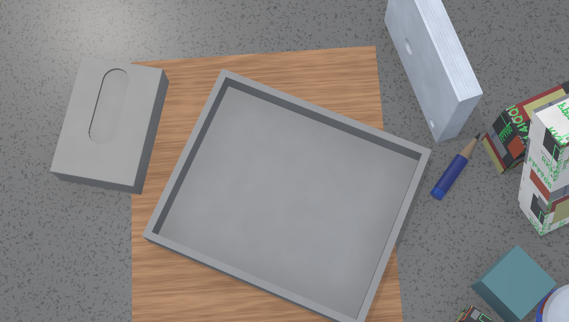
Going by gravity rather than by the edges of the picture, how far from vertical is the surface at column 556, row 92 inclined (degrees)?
90°
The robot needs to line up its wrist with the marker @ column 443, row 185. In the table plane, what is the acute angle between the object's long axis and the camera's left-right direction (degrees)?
54°
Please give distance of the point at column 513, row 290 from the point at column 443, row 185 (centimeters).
14.4 centimetres
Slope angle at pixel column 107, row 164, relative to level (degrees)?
0°
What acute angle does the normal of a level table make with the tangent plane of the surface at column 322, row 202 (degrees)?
90°
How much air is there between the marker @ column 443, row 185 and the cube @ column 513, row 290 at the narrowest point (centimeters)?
9.1 centimetres
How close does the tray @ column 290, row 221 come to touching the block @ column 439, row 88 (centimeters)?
2.3 centimetres
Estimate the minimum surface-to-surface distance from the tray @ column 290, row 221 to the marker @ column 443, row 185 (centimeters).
1.7 centimetres
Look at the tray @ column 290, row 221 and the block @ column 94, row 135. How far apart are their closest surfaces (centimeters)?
3.3 centimetres
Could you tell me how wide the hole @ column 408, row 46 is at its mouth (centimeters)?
2.1 centimetres
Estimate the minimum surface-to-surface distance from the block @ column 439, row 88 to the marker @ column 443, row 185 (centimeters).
1.6 centimetres
